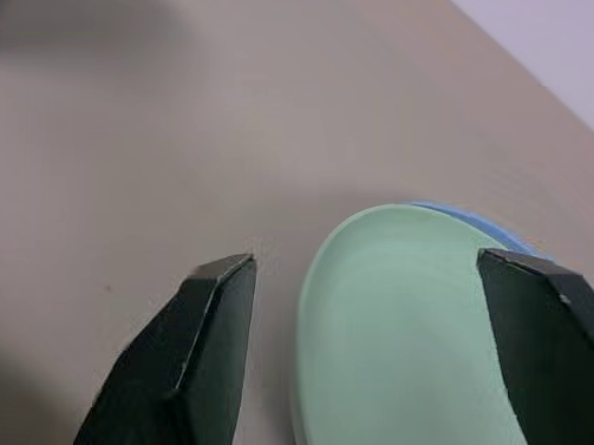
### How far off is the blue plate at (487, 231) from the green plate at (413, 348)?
86 millimeters

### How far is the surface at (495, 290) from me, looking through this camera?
92 millimeters

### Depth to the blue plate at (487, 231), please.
254 millimeters

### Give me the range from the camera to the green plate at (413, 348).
210 millimeters

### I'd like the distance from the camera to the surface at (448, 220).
251 millimeters

